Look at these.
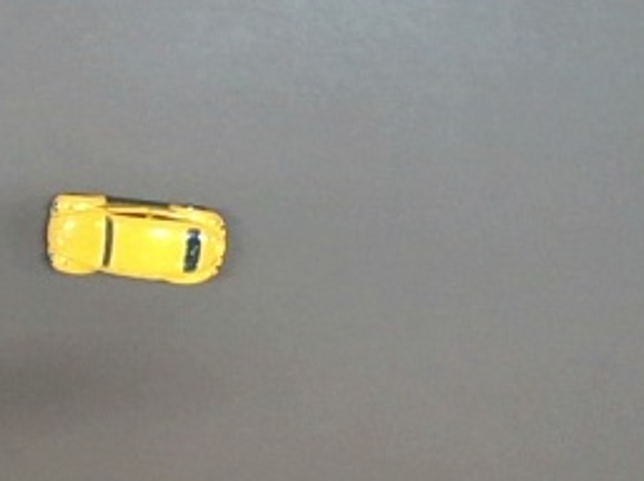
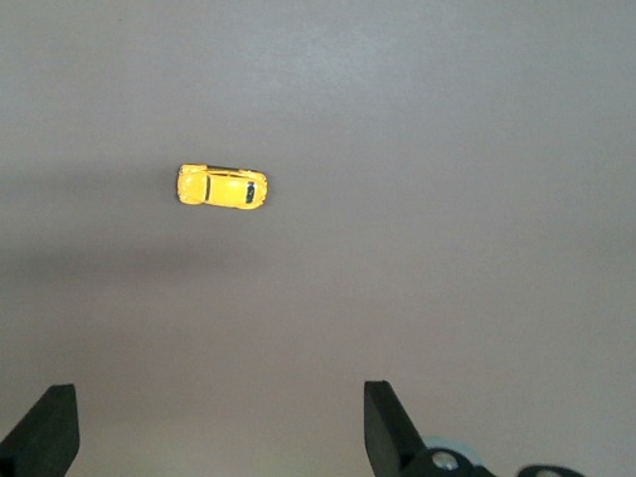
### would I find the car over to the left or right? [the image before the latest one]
left

